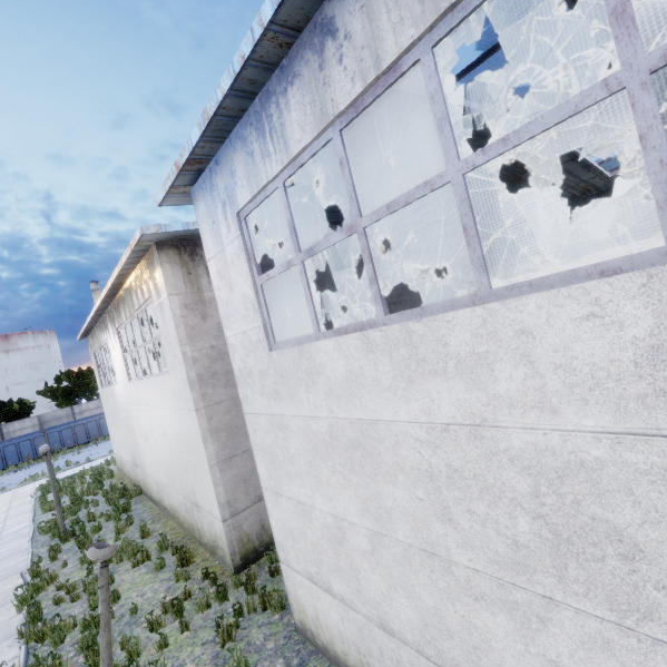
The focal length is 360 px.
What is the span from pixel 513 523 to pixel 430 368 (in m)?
1.37

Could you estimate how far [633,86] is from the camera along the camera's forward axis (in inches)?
73.9

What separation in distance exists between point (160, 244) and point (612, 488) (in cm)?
900

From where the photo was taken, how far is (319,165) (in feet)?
22.9

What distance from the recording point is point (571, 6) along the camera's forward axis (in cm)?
443

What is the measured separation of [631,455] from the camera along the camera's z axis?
2.17m

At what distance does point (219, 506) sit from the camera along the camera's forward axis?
839cm

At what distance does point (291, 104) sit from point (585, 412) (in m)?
4.01

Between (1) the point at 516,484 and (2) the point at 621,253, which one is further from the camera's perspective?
(2) the point at 621,253

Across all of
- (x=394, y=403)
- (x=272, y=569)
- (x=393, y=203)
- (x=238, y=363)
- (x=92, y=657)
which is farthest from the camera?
(x=272, y=569)

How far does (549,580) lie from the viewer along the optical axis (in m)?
2.71

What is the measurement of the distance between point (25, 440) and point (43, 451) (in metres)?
26.1

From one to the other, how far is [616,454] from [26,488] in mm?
30485

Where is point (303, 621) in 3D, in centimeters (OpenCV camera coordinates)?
(-50, 483, 609)

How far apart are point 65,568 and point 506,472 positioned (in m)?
13.7

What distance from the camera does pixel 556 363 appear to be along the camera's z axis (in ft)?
7.81

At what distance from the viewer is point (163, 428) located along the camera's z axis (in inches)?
432

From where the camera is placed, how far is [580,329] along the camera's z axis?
7.33ft

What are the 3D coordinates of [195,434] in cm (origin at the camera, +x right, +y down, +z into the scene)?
(-332, 243, 867)

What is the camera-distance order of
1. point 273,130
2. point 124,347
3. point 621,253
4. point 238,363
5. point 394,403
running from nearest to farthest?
point 394,403
point 273,130
point 238,363
point 124,347
point 621,253

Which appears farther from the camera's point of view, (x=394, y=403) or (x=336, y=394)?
(x=336, y=394)

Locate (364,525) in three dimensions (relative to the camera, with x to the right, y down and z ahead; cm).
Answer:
(38, 229, 431)

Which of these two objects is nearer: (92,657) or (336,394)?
(336,394)
